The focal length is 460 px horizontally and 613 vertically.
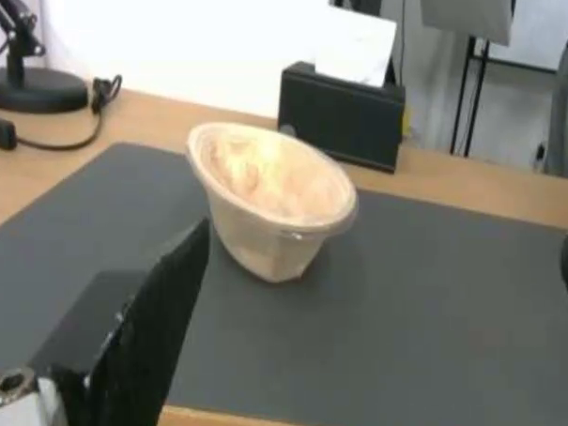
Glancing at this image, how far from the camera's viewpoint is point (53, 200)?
0.49 metres

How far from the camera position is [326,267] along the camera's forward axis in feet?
1.52

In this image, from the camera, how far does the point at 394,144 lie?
725 mm

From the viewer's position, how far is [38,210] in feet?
1.52

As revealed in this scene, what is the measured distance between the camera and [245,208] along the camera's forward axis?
1.213 ft

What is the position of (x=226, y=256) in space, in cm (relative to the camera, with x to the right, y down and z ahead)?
(-5.3, 3.2, 45.0)

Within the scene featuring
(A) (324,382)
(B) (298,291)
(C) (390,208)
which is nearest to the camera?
(A) (324,382)

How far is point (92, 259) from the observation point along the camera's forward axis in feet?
1.35

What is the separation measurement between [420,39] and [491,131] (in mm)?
747

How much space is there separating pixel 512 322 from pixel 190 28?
72.2 centimetres

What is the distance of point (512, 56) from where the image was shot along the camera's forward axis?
286.2 cm

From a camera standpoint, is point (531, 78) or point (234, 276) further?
point (531, 78)

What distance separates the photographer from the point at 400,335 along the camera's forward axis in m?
0.39

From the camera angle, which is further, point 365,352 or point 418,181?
point 418,181

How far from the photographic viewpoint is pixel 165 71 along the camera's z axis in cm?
94.1

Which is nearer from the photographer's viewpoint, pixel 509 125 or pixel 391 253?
pixel 391 253

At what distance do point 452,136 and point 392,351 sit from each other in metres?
3.27

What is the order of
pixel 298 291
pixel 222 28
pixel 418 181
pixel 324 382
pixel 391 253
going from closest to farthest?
1. pixel 324 382
2. pixel 298 291
3. pixel 391 253
4. pixel 418 181
5. pixel 222 28

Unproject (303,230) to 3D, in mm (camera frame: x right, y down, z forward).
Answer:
(17, 11, 368)

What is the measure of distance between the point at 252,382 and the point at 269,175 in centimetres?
23.0

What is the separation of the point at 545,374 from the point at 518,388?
0.116 feet

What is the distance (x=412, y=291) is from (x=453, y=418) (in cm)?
14.1

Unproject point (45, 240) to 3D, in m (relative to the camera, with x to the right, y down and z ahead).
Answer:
(-0.203, 0.019, 0.422)
